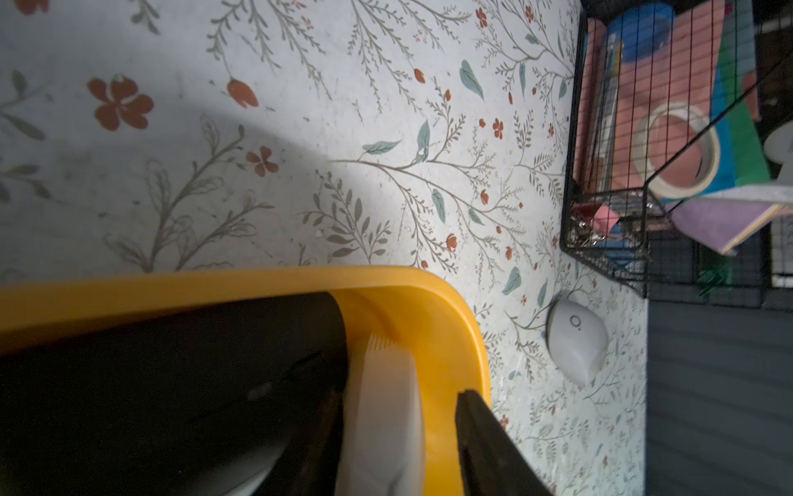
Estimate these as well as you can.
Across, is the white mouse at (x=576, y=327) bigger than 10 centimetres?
No
